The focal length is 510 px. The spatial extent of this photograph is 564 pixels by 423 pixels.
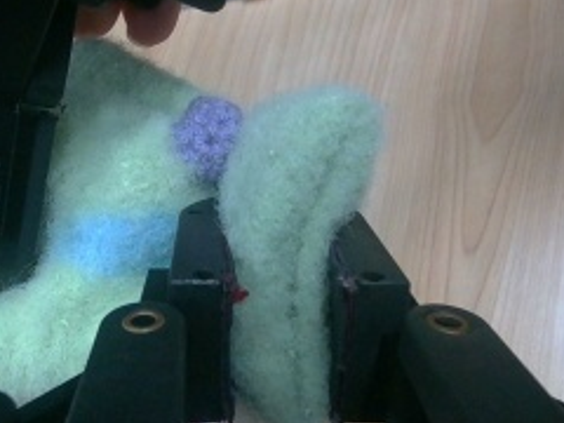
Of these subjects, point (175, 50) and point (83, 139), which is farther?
point (175, 50)

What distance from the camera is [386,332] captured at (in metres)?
0.077

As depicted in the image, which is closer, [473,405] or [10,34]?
[473,405]

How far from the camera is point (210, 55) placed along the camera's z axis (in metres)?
0.335

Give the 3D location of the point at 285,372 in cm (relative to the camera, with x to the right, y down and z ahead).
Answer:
(0.0, 2.6, 8.1)

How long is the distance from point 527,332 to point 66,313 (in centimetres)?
18.9

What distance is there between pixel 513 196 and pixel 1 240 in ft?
0.709

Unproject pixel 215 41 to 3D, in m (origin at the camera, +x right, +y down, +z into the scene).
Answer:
(-0.045, -0.114, 0.339)

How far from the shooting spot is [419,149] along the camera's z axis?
0.869 feet

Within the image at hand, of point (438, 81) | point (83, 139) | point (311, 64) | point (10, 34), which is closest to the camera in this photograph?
point (10, 34)

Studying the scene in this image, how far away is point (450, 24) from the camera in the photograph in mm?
294

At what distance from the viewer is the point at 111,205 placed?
3.78 inches

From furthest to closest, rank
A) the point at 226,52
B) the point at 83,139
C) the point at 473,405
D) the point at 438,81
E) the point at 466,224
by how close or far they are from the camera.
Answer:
the point at 226,52
the point at 438,81
the point at 466,224
the point at 83,139
the point at 473,405

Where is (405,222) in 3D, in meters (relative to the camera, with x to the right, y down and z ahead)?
(0.057, 0.005, 0.250)

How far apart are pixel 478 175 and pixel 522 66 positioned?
0.211 feet

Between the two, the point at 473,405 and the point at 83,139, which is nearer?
the point at 473,405

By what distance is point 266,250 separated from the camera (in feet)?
0.279

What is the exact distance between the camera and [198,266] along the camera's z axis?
0.252 feet

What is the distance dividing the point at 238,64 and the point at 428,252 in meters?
0.168

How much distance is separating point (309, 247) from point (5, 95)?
5.9cm

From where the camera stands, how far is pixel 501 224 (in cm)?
23.8

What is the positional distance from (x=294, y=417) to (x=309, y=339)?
1.2 cm

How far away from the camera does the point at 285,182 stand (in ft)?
0.282
